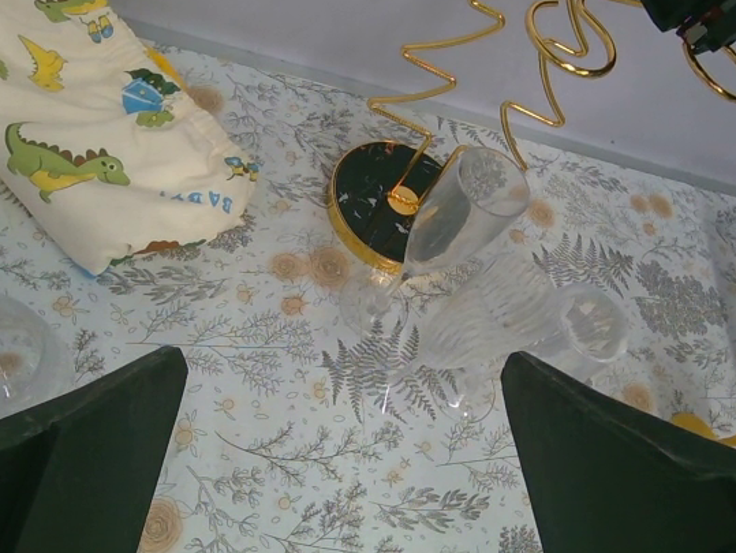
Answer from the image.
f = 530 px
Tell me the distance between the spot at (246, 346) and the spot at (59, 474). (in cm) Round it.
It comes to 37 cm.

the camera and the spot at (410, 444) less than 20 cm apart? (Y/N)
N.

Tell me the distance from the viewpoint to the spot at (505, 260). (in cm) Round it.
Maybe 32 cm.

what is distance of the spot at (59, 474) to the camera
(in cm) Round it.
The spot at (59, 474) sits about 8 cm away.

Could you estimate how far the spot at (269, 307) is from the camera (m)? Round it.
The depth is 0.47 m.

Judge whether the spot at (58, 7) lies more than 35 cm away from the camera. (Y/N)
Y.

